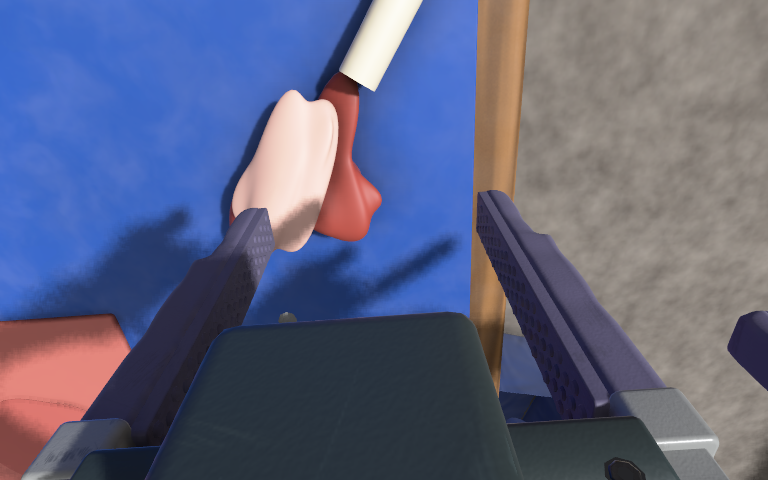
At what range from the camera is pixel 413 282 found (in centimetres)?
41.0

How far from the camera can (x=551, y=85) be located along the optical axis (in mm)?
1057

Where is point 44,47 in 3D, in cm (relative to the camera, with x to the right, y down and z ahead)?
(-24.3, -13.8, 30.6)

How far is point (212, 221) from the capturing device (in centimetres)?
37.5

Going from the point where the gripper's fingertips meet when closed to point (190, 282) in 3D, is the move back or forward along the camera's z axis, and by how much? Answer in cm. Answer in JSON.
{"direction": "back", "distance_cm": 4.8}

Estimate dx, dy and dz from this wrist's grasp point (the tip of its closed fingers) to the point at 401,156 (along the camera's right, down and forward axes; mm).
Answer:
(18, -60, 181)

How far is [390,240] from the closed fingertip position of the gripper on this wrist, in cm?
21.9

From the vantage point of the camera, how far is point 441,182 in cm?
36.1

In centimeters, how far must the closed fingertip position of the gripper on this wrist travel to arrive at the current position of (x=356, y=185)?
16.0

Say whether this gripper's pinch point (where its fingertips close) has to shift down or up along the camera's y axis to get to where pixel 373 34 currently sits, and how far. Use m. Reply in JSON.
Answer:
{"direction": "up", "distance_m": 0.122}

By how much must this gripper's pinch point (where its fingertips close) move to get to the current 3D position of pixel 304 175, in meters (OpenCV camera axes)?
(-0.052, -0.037, 0.133)

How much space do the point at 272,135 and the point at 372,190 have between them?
0.272 feet

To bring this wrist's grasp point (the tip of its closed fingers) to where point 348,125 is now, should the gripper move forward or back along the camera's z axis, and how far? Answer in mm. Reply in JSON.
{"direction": "forward", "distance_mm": 143}

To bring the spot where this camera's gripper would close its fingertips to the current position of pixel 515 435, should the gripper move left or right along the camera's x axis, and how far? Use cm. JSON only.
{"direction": "right", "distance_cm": 2.2}

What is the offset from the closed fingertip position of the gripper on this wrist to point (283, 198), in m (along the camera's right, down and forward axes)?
(-0.067, -0.021, 0.135)

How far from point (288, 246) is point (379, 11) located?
171 millimetres

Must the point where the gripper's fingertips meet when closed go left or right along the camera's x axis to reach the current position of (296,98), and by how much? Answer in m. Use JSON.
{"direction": "left", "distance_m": 0.056}

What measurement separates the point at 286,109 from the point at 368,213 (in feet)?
0.314

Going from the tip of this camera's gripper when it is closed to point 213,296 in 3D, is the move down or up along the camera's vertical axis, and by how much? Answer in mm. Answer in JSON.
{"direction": "down", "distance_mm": 23}

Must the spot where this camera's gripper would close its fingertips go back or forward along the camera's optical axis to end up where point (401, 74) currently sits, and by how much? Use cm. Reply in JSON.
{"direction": "forward", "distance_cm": 15.1}
